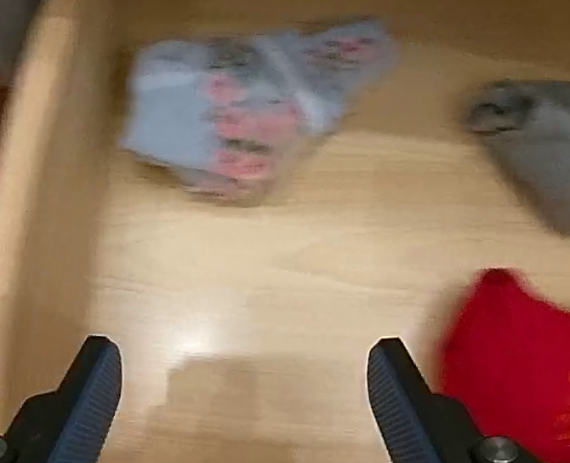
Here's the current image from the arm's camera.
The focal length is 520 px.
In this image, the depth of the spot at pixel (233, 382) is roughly 7.8 inches.
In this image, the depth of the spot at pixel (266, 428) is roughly 7.6 inches.
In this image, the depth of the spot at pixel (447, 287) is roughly 8.5 inches.
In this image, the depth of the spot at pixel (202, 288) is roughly 8.1 inches.
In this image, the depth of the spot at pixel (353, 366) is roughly 8.0 inches.
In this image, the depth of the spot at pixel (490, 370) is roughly 6.7 inches.
